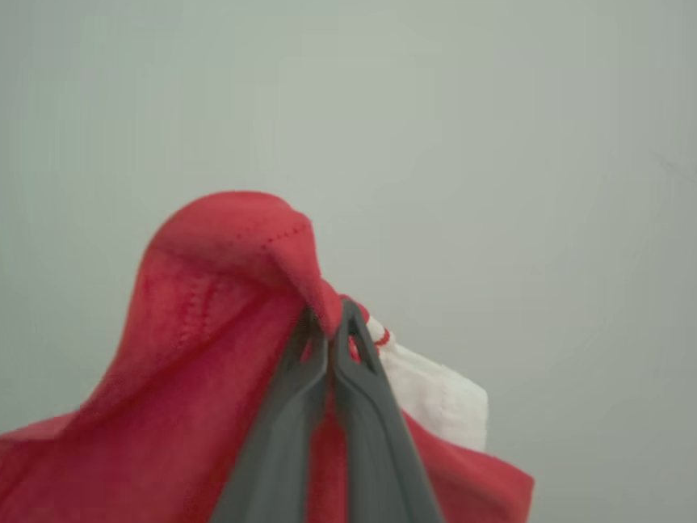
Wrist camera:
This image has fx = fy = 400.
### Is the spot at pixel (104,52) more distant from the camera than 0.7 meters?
nope

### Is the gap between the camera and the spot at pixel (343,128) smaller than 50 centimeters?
yep

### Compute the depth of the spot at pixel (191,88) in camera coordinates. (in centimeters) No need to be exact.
about 40 centimeters

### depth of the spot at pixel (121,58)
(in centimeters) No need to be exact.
about 40 centimeters

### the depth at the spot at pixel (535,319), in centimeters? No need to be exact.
about 44 centimeters

